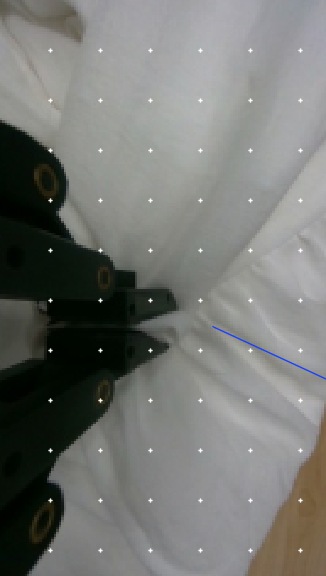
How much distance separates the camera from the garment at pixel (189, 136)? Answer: roughly 11.5 cm
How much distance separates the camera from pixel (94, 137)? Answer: roughly 10.0 cm
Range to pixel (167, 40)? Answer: roughly 11.3 cm
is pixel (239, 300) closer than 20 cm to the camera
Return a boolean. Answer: true
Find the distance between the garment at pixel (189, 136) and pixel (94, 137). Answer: roughly 3.8 cm
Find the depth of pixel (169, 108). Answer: roughly 11.2 cm
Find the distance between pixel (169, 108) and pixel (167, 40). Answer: roughly 2.7 cm
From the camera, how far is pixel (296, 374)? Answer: roughly 12.9 cm
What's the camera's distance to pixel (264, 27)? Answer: roughly 12.9 cm
